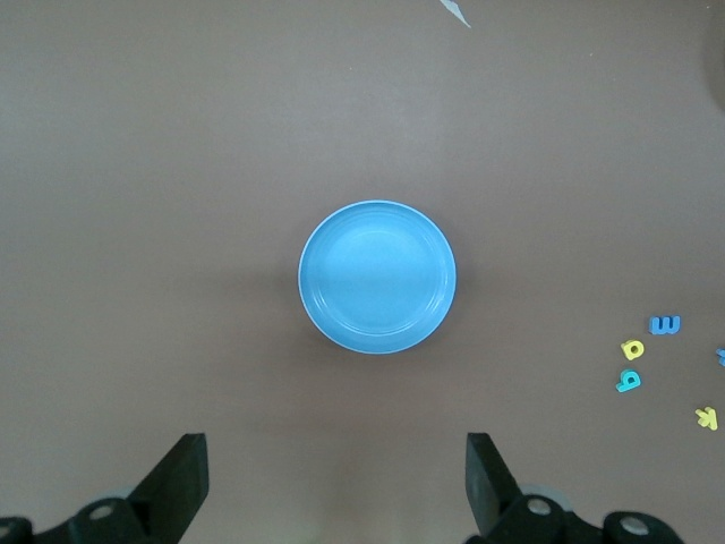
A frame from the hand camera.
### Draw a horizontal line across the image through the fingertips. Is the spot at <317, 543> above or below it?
below

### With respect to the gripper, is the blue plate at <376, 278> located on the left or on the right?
right

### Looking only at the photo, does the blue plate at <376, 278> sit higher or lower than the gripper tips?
higher

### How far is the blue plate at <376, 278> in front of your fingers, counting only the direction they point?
approx. 16.1 in

